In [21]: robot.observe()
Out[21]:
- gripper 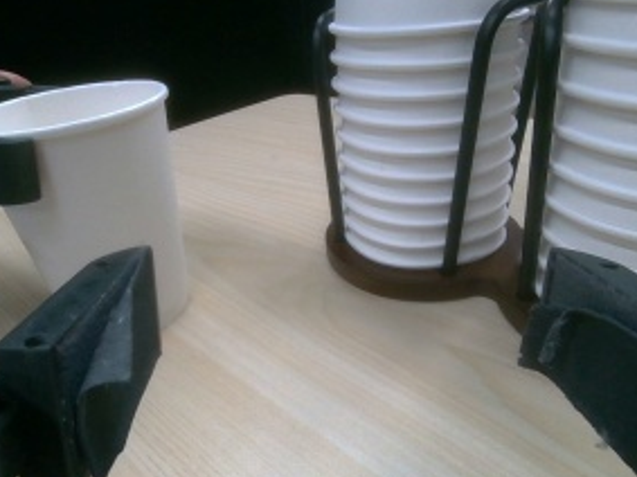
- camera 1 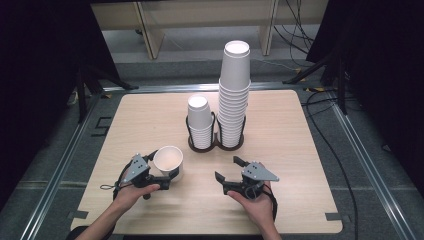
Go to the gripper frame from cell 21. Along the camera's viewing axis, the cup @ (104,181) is 194 millimeters out.
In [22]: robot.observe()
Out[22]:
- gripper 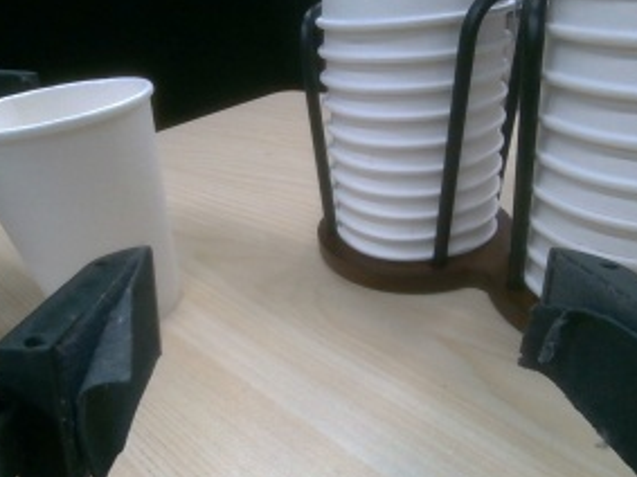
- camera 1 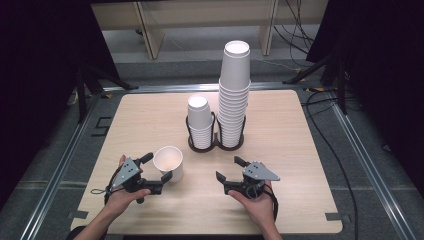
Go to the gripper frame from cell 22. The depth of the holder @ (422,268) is 237 millimeters.
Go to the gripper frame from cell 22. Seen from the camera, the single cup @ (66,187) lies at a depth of 191 millimeters.
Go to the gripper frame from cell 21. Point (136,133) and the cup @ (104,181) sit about 23 millimeters from each other.
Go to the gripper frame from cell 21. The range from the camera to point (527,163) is 382 millimeters.
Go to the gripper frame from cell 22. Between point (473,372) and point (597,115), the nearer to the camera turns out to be point (597,115).
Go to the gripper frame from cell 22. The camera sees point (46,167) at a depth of 185 millimeters.
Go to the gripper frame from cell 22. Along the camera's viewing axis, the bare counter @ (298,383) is 197 millimeters out.
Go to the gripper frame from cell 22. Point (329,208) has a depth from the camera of 265 millimeters.
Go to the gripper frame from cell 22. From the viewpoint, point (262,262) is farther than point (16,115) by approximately 54 millimeters.
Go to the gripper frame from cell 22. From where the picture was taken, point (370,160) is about 225 millimeters away.
